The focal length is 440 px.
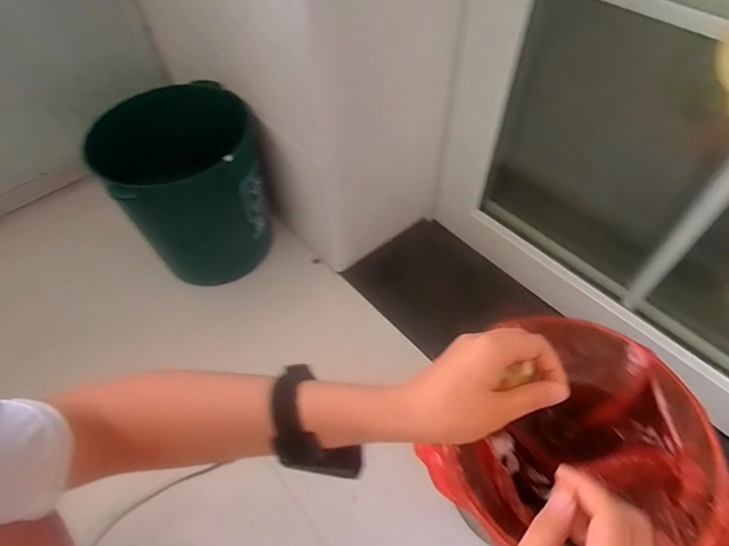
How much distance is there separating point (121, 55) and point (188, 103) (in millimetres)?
235

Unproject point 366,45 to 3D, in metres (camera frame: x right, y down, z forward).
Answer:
(0.002, -0.317, 0.614)

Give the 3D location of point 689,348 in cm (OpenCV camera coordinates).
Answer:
(47.7, 11.1, 64.8)

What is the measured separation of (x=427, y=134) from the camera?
74.2cm

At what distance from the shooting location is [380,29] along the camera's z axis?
0.608 metres

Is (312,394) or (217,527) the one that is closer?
(312,394)

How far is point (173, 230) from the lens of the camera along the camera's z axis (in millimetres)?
709

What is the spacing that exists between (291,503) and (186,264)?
1.410 ft

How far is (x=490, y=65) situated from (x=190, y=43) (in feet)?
1.871

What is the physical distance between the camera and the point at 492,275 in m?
0.944

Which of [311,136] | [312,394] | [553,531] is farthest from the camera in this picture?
[311,136]

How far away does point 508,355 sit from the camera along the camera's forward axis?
0.322 m

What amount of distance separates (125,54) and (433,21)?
60.1 cm

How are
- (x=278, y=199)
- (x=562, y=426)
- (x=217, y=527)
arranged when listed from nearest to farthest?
1. (x=562, y=426)
2. (x=217, y=527)
3. (x=278, y=199)

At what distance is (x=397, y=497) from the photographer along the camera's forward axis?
606 millimetres

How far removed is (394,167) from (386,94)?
0.127 meters

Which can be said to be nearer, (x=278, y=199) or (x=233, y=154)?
(x=233, y=154)

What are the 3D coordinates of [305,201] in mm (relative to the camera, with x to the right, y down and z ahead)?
(-105, -127, 780)

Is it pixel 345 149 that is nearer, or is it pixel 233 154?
pixel 233 154

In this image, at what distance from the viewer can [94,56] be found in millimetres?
827

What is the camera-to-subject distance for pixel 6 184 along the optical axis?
0.892 metres

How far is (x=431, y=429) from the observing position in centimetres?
31.0

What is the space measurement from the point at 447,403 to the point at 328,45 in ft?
1.608
